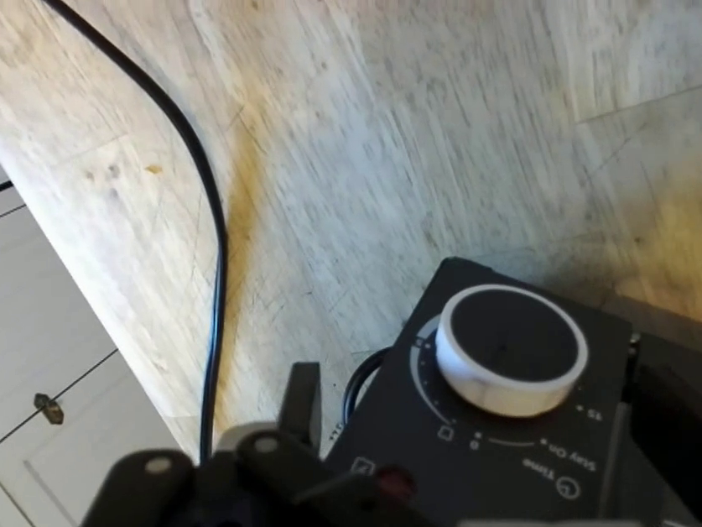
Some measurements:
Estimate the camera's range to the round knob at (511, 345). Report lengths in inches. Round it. roughly 7 inches
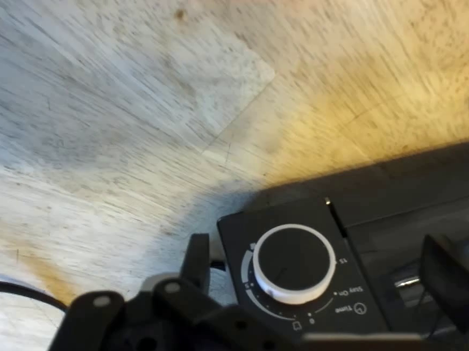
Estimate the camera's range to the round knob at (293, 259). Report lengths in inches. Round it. roughly 9 inches
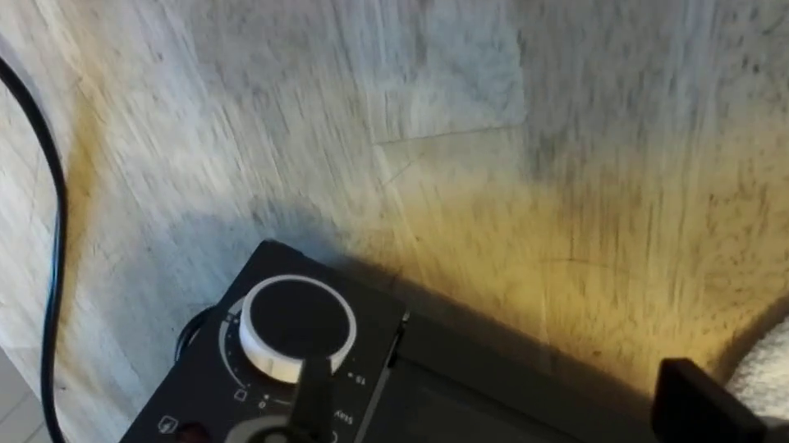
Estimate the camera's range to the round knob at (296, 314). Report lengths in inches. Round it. roughly 9 inches
